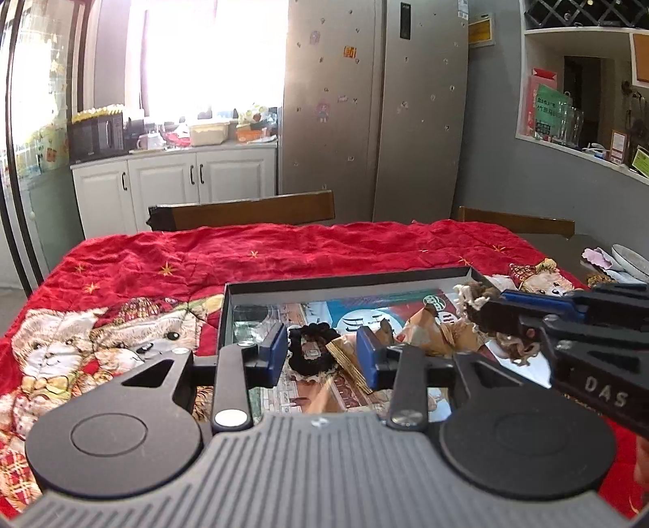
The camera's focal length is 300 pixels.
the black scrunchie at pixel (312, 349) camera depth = 26.5 centimetres.
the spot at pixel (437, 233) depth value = 56.5 centimetres.
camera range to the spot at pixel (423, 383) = 7.5 centimetres.
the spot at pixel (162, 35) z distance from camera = 147.7 centimetres.
